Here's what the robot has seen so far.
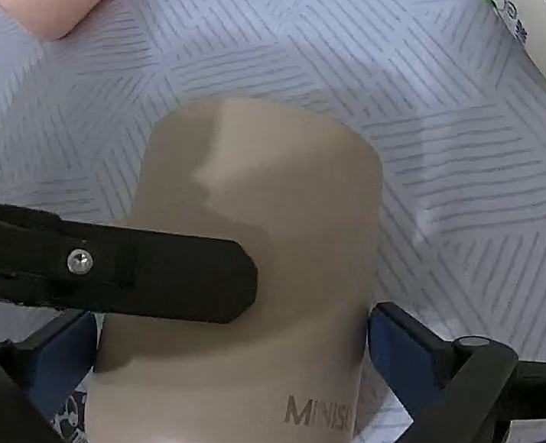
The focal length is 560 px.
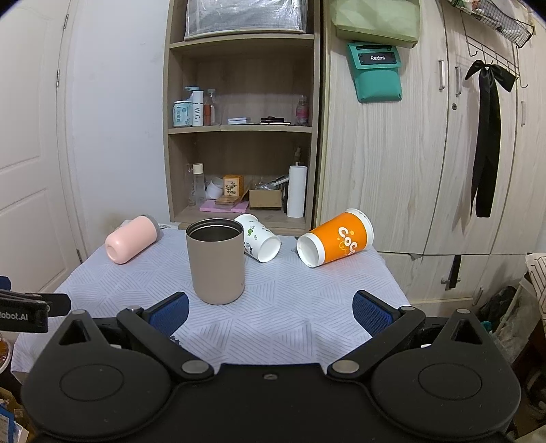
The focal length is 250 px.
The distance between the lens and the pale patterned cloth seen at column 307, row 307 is 344 millimeters.
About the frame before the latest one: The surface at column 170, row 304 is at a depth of 114 millimeters.
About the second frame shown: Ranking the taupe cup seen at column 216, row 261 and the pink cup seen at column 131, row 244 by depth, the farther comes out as the pink cup.
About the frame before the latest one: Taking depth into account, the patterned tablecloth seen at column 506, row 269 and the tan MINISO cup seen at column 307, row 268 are 95 millimeters apart.
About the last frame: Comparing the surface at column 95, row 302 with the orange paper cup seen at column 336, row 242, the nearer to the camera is the surface at column 95, row 302.
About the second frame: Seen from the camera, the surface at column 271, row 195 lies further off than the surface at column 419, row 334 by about 827 millimeters.
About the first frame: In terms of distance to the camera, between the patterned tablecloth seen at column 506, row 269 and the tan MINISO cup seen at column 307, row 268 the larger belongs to the patterned tablecloth.
